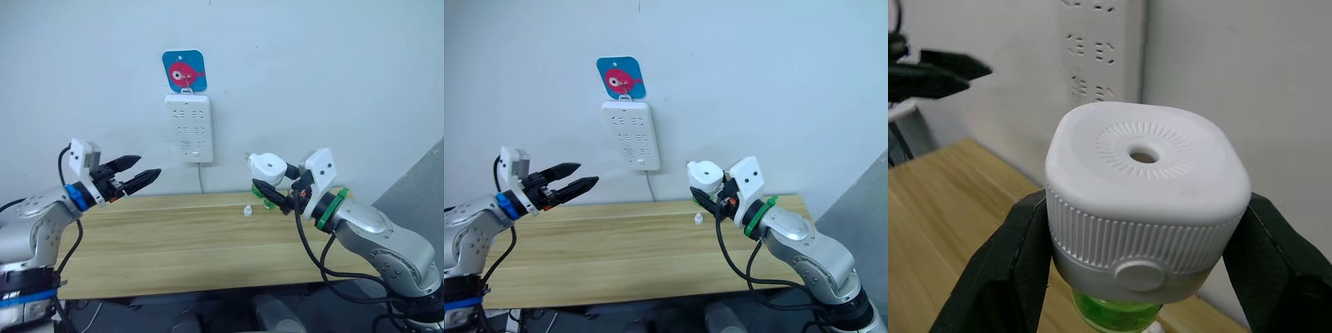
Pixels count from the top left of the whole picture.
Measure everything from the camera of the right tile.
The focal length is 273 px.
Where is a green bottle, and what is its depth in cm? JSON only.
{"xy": [1113, 316], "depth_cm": 9.0}
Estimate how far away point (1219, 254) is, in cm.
7.5
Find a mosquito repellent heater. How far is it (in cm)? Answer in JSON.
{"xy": [1145, 208], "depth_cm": 6.1}
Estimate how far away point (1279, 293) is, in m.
0.063
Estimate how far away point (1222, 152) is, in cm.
8.1
